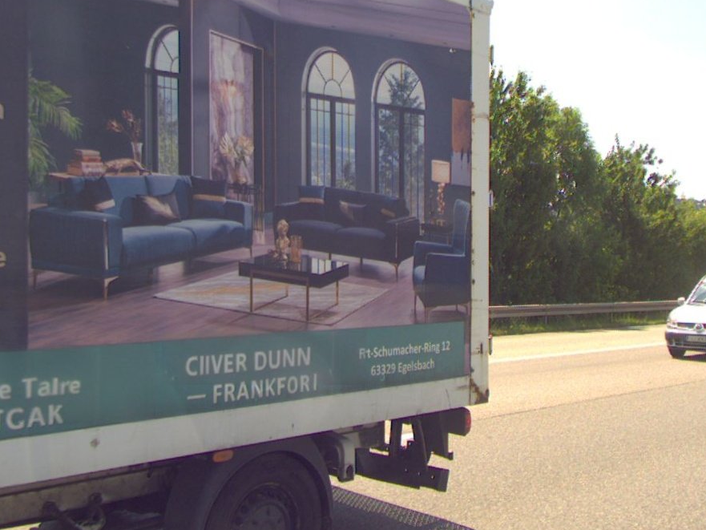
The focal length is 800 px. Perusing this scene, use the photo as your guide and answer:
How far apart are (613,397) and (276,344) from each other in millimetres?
7726

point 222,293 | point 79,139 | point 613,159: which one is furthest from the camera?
point 613,159

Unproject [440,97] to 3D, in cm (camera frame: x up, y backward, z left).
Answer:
(86, -428, -46)

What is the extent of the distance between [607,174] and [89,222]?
3176 cm

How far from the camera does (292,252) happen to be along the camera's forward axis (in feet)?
11.6

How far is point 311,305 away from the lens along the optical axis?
12.0 ft

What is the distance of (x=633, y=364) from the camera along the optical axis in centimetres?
1430

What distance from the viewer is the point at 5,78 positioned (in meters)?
2.63

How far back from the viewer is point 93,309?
113 inches

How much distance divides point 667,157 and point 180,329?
39222 mm

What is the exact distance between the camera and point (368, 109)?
3895mm

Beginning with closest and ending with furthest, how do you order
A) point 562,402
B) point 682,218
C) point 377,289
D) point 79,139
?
1. point 79,139
2. point 377,289
3. point 562,402
4. point 682,218

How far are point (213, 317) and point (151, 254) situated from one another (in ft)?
1.23

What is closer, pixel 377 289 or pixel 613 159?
pixel 377 289

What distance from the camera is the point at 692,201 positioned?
39.8m

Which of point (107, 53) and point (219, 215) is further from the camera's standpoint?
point (219, 215)

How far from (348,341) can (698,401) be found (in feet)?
25.2

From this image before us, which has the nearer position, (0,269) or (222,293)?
(0,269)

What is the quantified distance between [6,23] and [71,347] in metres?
1.10

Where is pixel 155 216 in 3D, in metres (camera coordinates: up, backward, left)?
(0.18, -3.08, 0.78)

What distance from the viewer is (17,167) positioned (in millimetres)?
2691

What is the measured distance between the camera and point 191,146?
126 inches

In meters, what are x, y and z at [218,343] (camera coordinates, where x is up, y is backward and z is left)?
(-0.31, -3.24, 0.56)
